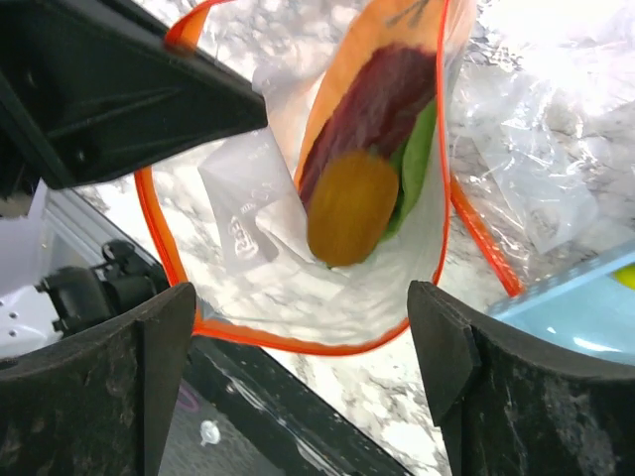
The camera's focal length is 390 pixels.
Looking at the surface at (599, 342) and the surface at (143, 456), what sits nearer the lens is the surface at (143, 456).
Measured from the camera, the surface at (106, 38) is 4.8 in away.
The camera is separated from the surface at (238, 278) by 18.8 in.
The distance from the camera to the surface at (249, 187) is 8.2 in.
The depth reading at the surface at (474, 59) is 12.5 in.
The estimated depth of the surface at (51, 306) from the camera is 16.5 in.
